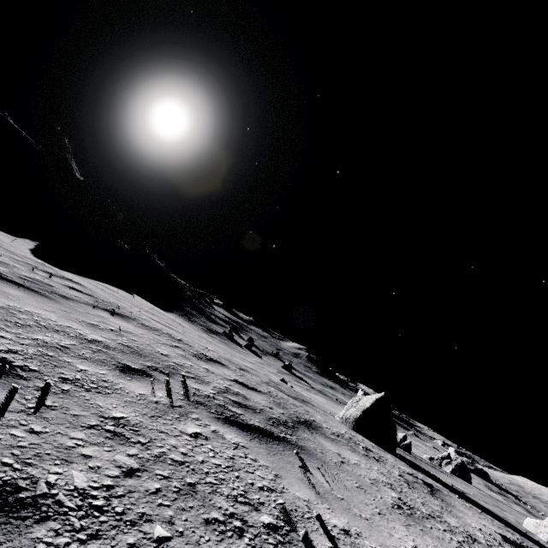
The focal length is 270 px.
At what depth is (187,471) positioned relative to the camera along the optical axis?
155cm

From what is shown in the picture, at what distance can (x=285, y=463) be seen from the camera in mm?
2332

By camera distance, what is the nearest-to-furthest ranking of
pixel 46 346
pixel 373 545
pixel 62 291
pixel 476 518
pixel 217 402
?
pixel 373 545 → pixel 46 346 → pixel 217 402 → pixel 476 518 → pixel 62 291

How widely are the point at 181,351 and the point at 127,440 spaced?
3.33 meters

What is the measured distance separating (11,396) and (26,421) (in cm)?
24

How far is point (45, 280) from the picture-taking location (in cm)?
525

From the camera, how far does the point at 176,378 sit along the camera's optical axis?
127 inches

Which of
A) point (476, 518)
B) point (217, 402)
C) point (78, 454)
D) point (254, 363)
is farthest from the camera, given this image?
point (254, 363)

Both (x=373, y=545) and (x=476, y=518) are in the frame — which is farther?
(x=476, y=518)

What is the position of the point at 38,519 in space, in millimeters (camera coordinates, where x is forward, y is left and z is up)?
(927, 795, -830)

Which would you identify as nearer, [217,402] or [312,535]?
[312,535]

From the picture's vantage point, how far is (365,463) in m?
3.64

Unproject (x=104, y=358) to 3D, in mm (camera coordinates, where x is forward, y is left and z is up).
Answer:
(2695, 1664, -830)

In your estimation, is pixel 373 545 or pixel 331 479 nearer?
pixel 373 545

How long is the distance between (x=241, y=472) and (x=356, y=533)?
835mm

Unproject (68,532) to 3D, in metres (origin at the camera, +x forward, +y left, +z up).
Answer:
(0.93, 0.70, -0.88)

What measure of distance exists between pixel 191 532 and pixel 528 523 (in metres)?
9.04

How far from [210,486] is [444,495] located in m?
4.65

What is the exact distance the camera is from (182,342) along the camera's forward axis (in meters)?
5.78

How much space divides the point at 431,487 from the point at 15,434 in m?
5.46

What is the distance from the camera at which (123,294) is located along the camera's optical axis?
11.1 meters

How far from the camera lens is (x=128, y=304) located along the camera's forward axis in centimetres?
872

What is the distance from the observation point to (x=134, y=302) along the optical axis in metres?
10.5
